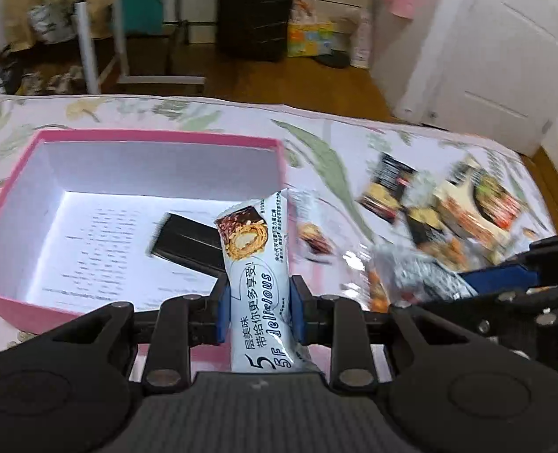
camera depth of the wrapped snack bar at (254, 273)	14 centimetres.
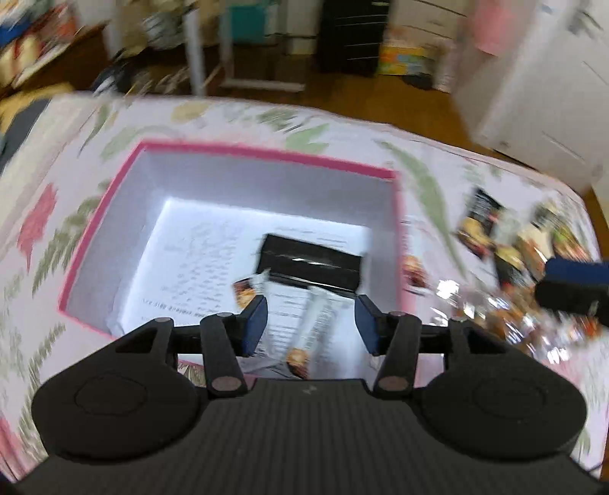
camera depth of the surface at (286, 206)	34 centimetres.
